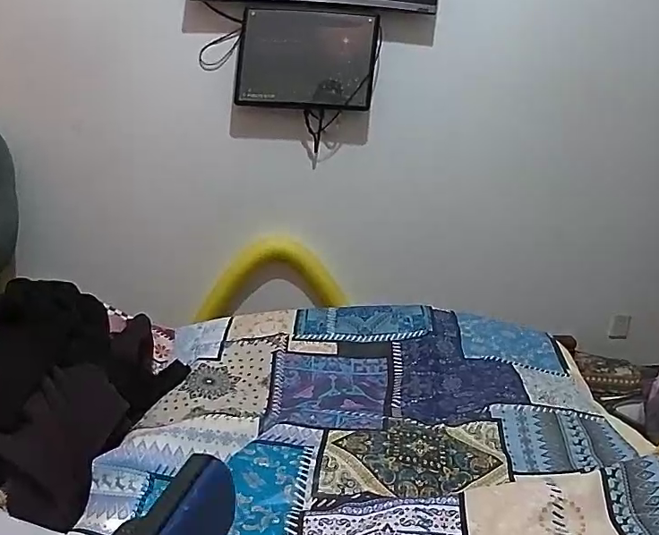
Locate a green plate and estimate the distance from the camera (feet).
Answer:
I don't see the green plate anywhere in the frame.
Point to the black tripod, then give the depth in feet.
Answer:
I don't see the black tripod anywhere in the frame.
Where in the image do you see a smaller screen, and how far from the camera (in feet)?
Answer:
column 305, row 58, 4.8 ft
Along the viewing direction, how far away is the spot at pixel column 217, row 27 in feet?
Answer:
Roughly 4.9 ft.
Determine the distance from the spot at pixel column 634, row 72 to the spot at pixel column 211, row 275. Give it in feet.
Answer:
Straight line: 5.1 ft.
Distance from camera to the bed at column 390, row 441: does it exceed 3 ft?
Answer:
nope
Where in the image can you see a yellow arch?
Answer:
column 269, row 252
